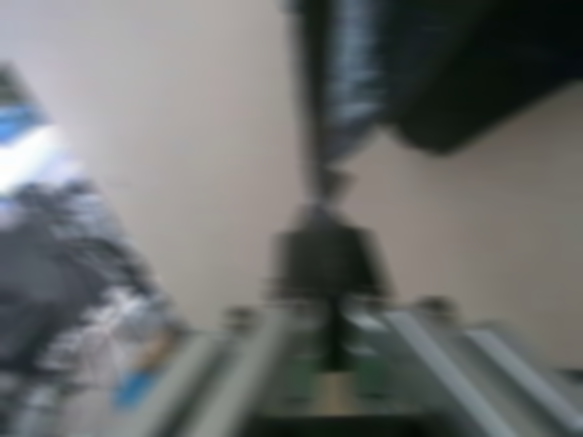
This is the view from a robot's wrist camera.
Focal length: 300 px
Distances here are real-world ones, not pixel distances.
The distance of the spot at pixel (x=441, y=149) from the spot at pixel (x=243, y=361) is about 402 millimetres.
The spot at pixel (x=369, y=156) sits 460 millimetres from the camera.
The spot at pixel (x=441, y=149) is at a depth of 398 millimetres.
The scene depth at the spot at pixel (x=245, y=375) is 66 millimetres.
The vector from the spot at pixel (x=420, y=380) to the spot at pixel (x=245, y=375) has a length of 43 millimetres.
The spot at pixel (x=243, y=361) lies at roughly 70 millimetres from the camera.
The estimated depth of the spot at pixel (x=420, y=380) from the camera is 73 millimetres.
